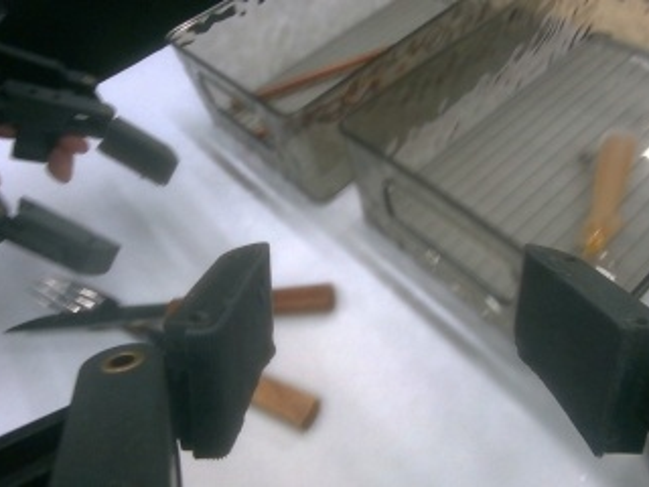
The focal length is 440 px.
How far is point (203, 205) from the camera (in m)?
0.314
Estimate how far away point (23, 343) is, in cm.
27.1
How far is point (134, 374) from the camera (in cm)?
6.2
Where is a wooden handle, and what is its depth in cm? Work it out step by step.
Pixel: (280, 400)
Endpoints: (278, 418), (293, 387)
Apparent size = sqrt((293 - 278)^2 + (418 - 387)^2) = 34 px
Physical size ≈ 1.6 cm
Distance from the camera = focal length * physical size / apparent size = 440 * 1.6 / 34 = 20.7 cm
